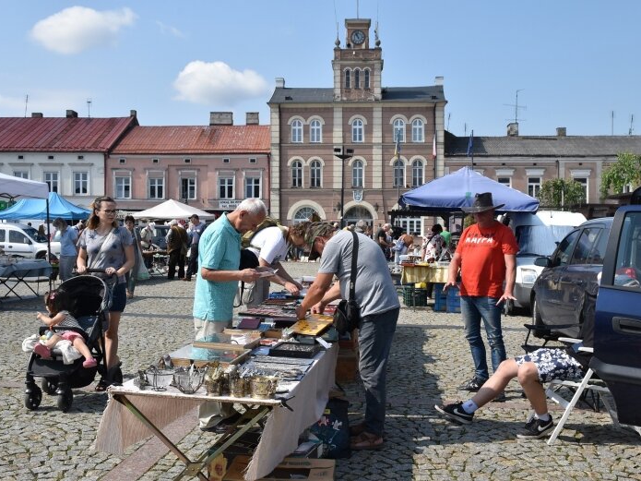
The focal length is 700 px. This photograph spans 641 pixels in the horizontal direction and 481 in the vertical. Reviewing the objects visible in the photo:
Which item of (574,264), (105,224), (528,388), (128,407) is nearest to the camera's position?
(128,407)

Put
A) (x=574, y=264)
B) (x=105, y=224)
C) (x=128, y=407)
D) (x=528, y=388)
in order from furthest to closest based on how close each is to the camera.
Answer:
(x=574, y=264) → (x=105, y=224) → (x=528, y=388) → (x=128, y=407)

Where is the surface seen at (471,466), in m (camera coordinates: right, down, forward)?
(0.99, 1.48, 4.61)

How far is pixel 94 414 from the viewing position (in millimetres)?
5690

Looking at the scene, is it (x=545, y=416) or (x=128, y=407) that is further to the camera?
(x=545, y=416)

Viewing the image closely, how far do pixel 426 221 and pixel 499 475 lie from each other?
136 feet

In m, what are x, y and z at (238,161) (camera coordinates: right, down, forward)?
(-5.60, -5.41, 47.76)

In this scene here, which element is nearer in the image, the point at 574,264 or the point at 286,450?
the point at 286,450

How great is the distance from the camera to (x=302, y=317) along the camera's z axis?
5846 millimetres

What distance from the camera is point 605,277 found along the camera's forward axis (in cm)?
458

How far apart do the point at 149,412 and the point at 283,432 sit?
80 centimetres

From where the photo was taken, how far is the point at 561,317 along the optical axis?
29.2 feet

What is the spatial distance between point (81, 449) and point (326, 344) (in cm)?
184

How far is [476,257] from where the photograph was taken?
660cm

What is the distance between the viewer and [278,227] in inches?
343

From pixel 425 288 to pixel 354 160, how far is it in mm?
33612

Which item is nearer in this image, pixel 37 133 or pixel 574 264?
pixel 574 264

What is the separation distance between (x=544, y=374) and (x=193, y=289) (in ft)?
42.8

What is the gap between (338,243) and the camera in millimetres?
4991

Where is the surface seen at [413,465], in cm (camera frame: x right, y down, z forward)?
(61, 148, 463)

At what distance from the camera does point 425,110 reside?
46.3 metres

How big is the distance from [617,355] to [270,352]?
7.17 feet

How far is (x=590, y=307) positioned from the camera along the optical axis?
558cm
